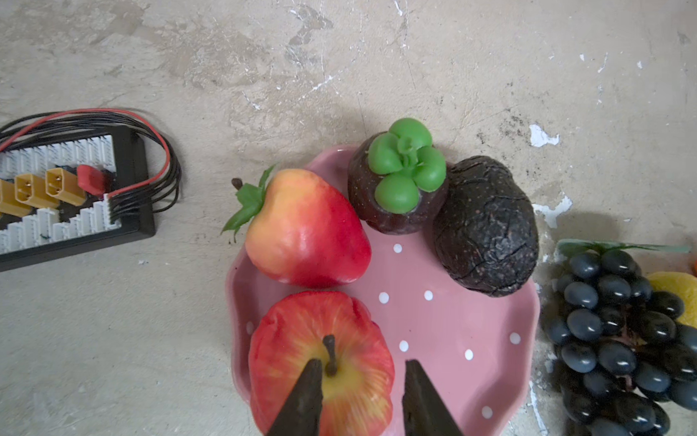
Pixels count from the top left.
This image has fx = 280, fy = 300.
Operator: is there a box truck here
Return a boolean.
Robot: false
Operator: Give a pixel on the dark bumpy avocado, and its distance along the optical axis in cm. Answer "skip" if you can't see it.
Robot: (486, 226), 14.7 cm
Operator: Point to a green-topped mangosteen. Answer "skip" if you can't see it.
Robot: (397, 179)
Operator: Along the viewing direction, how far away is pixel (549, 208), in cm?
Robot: 22.8 cm
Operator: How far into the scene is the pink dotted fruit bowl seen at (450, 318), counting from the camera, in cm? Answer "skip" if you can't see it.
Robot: 18.7 cm
